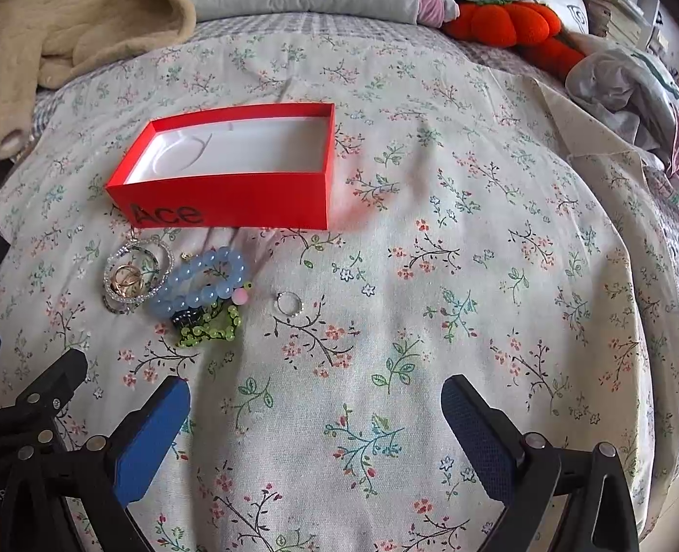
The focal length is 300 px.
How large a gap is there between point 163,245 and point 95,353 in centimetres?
10.5

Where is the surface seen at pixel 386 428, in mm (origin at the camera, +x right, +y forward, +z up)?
(28, 155, -88)

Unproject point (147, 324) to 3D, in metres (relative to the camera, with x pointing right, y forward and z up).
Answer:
(-0.139, 0.182, -0.034)

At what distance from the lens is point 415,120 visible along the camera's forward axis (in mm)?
310

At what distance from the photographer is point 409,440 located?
153 millimetres

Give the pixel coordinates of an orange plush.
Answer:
[508, 23]

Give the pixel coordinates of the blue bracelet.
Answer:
(204,285)

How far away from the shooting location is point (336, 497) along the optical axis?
13.2 centimetres

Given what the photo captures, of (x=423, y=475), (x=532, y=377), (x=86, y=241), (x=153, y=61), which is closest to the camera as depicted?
(x=423, y=475)

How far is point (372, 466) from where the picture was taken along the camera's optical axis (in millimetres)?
144

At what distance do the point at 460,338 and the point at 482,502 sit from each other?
11.4cm

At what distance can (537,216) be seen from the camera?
9.96 inches

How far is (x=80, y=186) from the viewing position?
244 millimetres

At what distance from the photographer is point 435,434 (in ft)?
0.506

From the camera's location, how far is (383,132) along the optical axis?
0.292 metres

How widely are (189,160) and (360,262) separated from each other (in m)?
0.170

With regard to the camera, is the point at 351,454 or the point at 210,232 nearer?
the point at 351,454

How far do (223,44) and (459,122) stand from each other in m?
0.399

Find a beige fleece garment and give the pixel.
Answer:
(65, 27)

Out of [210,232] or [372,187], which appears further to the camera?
[372,187]
